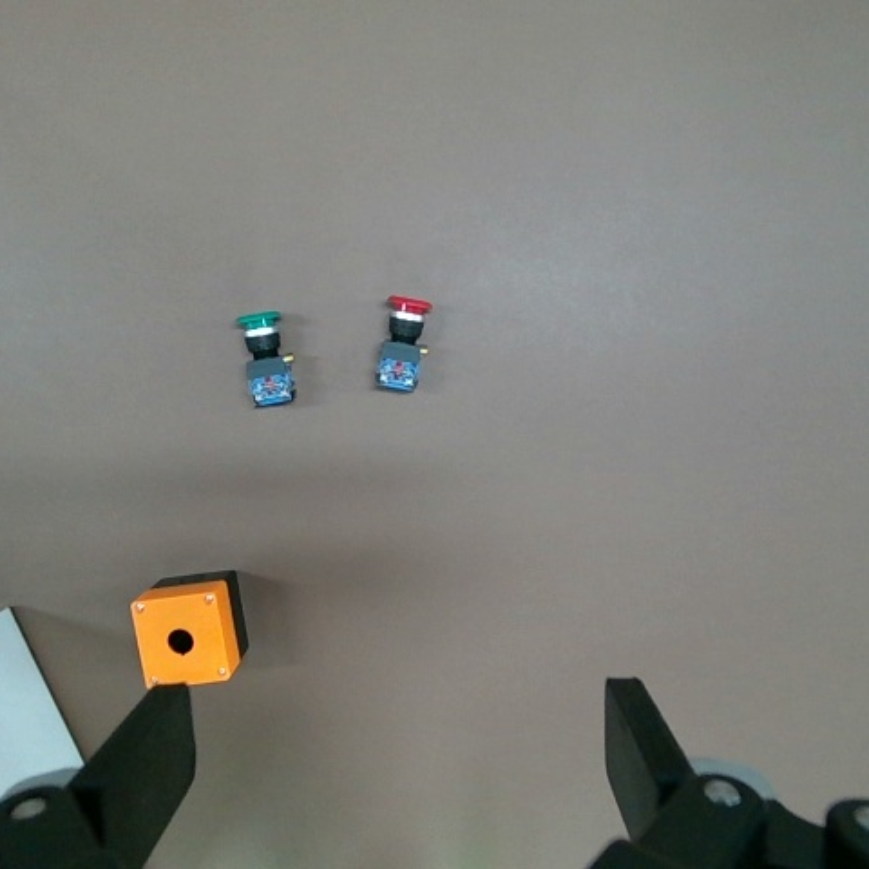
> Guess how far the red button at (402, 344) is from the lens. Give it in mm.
592 mm.
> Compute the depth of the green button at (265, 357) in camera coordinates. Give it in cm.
59.6 cm.
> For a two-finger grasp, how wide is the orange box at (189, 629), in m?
0.085 m.
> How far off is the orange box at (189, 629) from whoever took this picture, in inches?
22.7 in.
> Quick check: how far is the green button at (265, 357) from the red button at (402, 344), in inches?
4.6 in.
